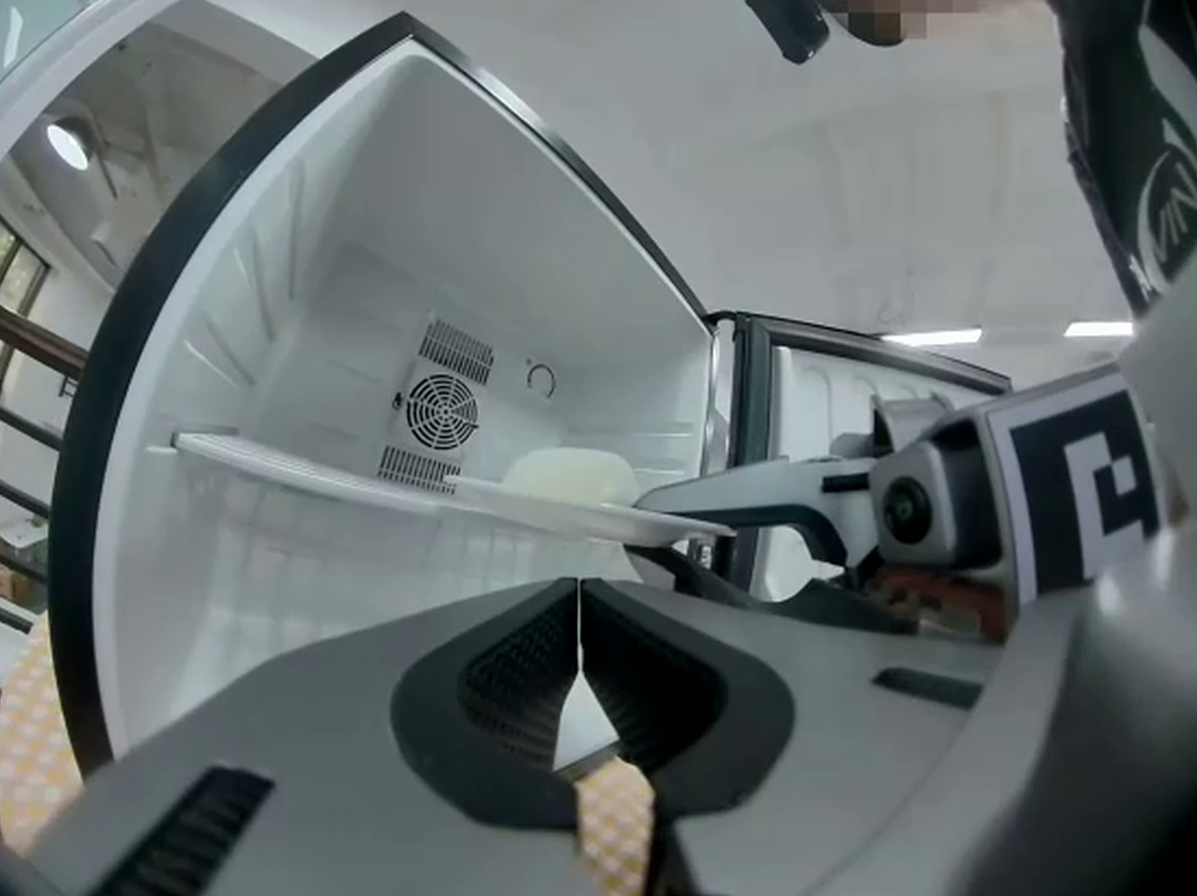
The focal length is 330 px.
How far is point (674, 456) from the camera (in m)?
0.326
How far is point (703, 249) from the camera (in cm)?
273.8
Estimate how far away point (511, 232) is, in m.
0.251
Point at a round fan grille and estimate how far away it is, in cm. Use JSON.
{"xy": [443, 417], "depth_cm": 34.0}
